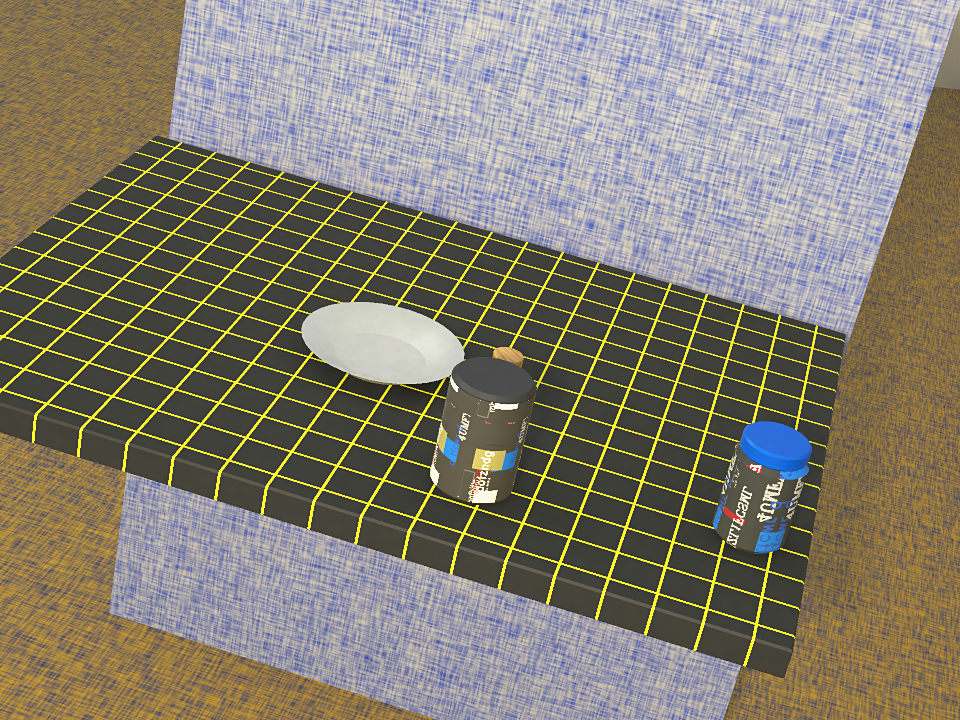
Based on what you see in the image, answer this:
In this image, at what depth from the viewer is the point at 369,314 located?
182.5cm

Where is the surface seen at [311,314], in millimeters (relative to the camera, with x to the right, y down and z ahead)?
(-164, -44, 1788)

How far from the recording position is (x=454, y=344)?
179.5 centimetres

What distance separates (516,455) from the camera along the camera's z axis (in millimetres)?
1575

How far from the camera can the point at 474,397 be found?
5.030ft

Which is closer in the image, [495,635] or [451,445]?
[451,445]

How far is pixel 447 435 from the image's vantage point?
1.565m

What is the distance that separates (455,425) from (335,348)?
0.840ft

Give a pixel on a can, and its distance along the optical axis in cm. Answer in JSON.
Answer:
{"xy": [482, 430], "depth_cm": 154.4}

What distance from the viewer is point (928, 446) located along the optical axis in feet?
11.435

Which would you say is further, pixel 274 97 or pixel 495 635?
pixel 495 635

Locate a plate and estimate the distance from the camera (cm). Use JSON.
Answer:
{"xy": [382, 343], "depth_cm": 179.9}

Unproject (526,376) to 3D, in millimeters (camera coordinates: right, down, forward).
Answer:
(40, 14, 1572)

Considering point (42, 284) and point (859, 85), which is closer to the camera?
point (42, 284)

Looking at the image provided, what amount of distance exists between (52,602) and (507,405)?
123.5cm

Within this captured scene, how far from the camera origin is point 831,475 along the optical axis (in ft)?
10.869

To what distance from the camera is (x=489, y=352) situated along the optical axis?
6.022 ft

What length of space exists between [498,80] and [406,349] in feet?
1.433

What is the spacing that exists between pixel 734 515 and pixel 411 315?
417mm
